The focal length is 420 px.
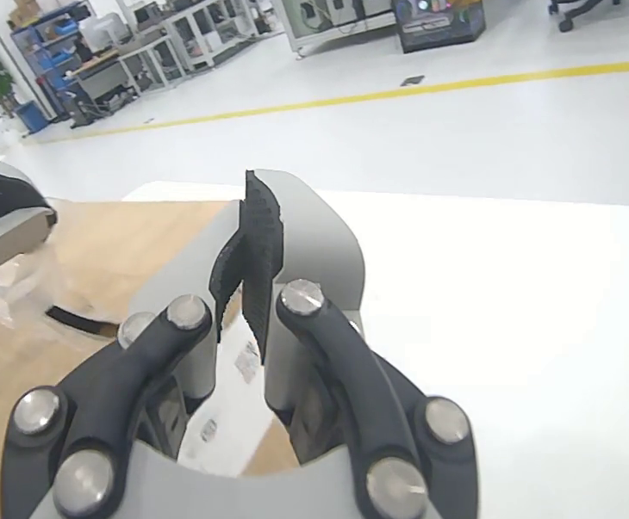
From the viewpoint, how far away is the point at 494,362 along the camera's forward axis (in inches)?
12.60

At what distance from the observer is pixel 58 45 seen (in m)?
4.98

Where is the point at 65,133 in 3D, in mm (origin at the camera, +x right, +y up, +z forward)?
(-3268, 1586, 4766)

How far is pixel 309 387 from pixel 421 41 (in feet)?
9.98

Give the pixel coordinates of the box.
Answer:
[230,421]

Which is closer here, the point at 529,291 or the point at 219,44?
the point at 529,291

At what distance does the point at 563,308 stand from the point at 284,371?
30.8cm

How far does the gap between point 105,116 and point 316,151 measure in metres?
4.03

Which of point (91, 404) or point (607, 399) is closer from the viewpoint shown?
point (91, 404)

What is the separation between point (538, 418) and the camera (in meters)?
0.28

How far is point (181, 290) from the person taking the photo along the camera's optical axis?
0.301 ft

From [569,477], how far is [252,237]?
0.25 metres

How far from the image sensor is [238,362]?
9.28 inches

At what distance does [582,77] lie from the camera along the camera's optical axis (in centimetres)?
181.6

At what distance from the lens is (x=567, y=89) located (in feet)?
5.83

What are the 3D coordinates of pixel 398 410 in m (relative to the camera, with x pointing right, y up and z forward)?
(0.013, -0.025, 0.074)

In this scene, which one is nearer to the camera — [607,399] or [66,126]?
[607,399]

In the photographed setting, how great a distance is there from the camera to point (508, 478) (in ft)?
0.87
